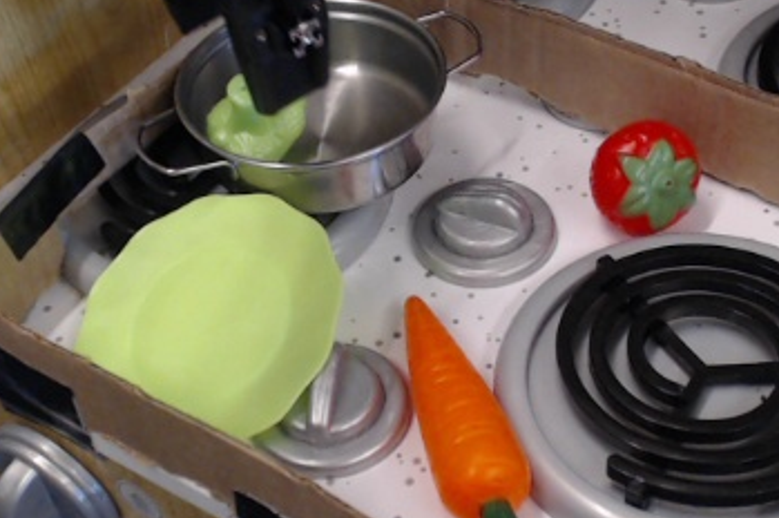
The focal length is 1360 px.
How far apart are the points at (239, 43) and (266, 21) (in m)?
0.016
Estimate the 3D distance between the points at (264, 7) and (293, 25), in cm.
1.1
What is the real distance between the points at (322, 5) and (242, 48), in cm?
2.8
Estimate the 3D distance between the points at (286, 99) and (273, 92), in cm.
1.5
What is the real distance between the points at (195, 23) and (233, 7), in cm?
7.6
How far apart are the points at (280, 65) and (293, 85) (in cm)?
1.1
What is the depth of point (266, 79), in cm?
42.5
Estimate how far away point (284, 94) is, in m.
0.444
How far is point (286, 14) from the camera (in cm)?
40.4
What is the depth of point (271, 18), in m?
0.408
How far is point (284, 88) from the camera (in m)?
0.442
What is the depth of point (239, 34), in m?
0.414
